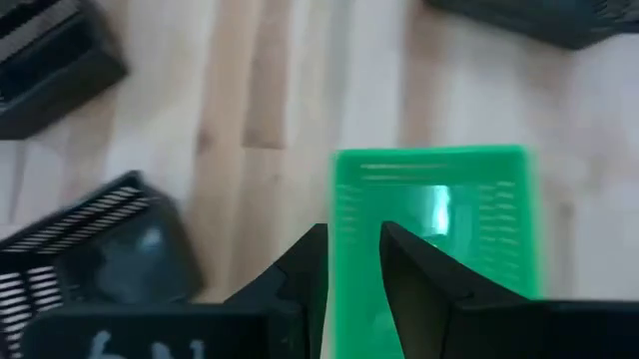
Relative to the green basket at (453, 192), is the black basket at (103, 253) on the left or the right in the image?
Answer: left
From what you can see on screen, is the black basket at (103, 253) up or down from the green basket at (453, 192)?
Answer: down
